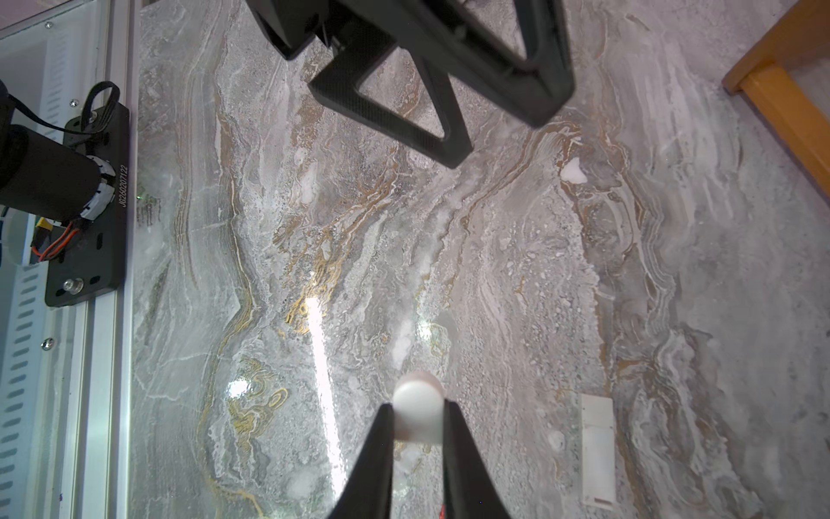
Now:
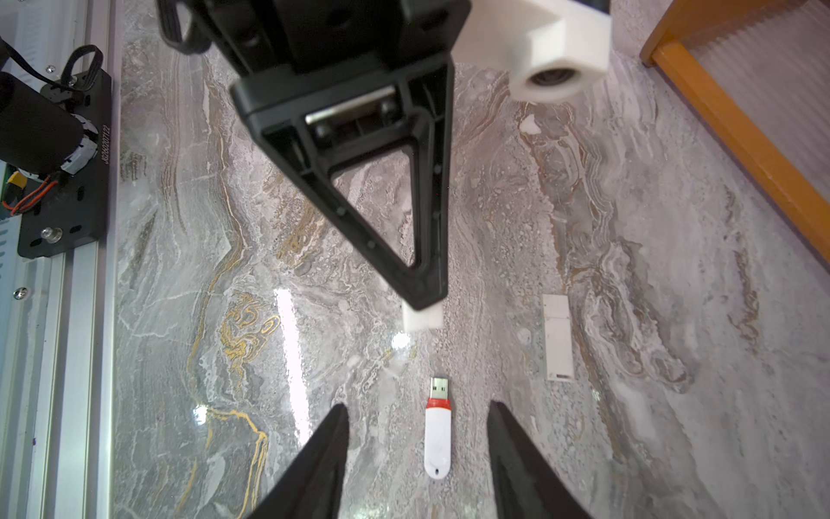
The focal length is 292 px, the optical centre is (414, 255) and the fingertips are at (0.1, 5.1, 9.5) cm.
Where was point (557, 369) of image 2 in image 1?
[595, 491]
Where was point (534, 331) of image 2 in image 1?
[569, 436]
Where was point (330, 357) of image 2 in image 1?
[337, 441]
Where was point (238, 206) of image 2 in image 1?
[248, 259]
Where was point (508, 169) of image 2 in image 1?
[545, 228]
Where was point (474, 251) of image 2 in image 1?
[500, 329]
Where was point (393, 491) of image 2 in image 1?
out of view
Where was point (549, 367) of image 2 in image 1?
[585, 487]
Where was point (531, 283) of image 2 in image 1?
[567, 374]
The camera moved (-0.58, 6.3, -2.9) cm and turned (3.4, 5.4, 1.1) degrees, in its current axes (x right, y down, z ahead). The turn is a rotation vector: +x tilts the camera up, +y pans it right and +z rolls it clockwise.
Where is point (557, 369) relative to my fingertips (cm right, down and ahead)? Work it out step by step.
Match in image 1: (595, 491)
Lens distortion: small
Corrected for the turn = (595, 491) rotated by (-3.4, -5.4, -1.1) degrees = (571, 504)
Shift in y = 504 - 369 = 135 px
Pixels from centre = 504 - 255 = 249 px
Depth = (focal length × move down - pixels from centre × move ahead) / shift = (292 × 6.3 - 249 × (-2.9)) / 135 = (1839.6 - (-722.1)) / 135 = 2561.7 / 135 = 19.0 cm
Right of the camera ≈ 9.3 cm
Down from the camera ≈ 6.9 cm
Offset = (right, down, depth) - fingertips = (9.3, 6.9, 19.0) - (0.1, 5.1, 9.5) = (9.2, 1.8, 9.5) cm
Between the fingers? no
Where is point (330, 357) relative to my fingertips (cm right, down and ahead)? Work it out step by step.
Match in image 1: (337, 441)
Lens distortion: small
Corrected for the turn = (337, 441) rotated by (-3.4, -5.4, -1.1) degrees = (307, 474)
Shift in y = 474 - 357 = 117 px
Pixels from centre = 474 - 255 = 219 px
Depth = (focal length × move down - pixels from centre × move ahead) / shift = (292 × 6.3 - 219 × (-2.9)) / 117 = (1839.6 - (-635.1)) / 117 = 2474.7 / 117 = 21.2 cm
Right of the camera ≈ -6.2 cm
Down from the camera ≈ 6.9 cm
Offset = (right, down, depth) - fingertips = (-6.2, 6.9, 21.2) - (0.1, 5.1, 9.5) = (-6.3, 1.8, 11.7) cm
Between the fingers? no
